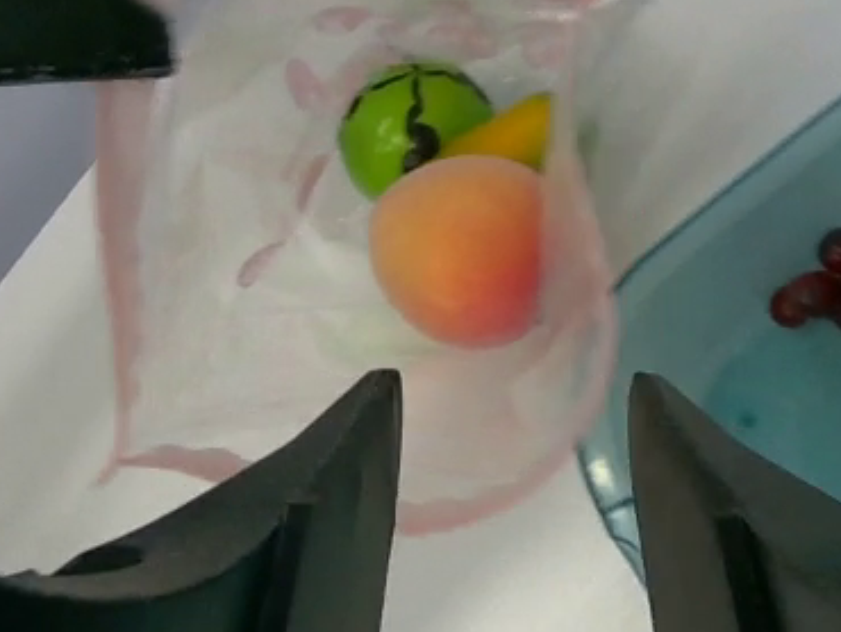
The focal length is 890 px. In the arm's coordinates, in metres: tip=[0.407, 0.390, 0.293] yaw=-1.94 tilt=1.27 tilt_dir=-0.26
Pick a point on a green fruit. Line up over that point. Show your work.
Green fruit: at (414, 107)
Going straight down, the gripper lands at: (742, 538)
Gap right in the image ≈ -0.117 m
Gap up in the image ≈ 0.189 m
Image right, in the arm's axes = (cos(yaw), sin(yaw)) = (cos(-1.94), sin(-1.94)) = (-0.361, -0.933)
Image up, in the arm's axes = (-sin(yaw), cos(yaw)) = (0.933, -0.361)
Move = gap right × image right + gap up × image up = -0.117 × (-0.361, -0.933) + 0.189 × (0.933, -0.361) = (0.219, 0.041) m
Target = tip + move = (0.407, 0.390) + (0.219, 0.041) = (0.626, 0.431) m
Length of the move = √(0.219² + 0.041²) = 0.223 m
Lined up to begin with (within 0.02 m)? 0.223 ≥ 0.02, so no
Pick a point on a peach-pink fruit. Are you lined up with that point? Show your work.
Peach-pink fruit: at (455, 228)
Going straight down, the gripper lands at: (742, 538)
Gap right in the image ≈ -0.077 m
Gap up in the image ≈ 0.104 m
Image right, in the arm's axes = (cos(yaw), sin(yaw)) = (cos(-1.94), sin(-1.94)) = (-0.361, -0.933)
Image up, in the arm's axes = (-sin(yaw), cos(yaw)) = (0.933, -0.361)
Move = gap right × image right + gap up × image up = -0.077 × (-0.361, -0.933) + 0.104 × (0.933, -0.361) = (0.125, 0.034) m
Target = tip + move = (0.407, 0.390) + (0.125, 0.034) = (0.532, 0.424) m
Length of the move = √(0.125² + 0.034²) = 0.130 m
Lined up (within 0.02 m)? 0.130 ≥ 0.02, so no
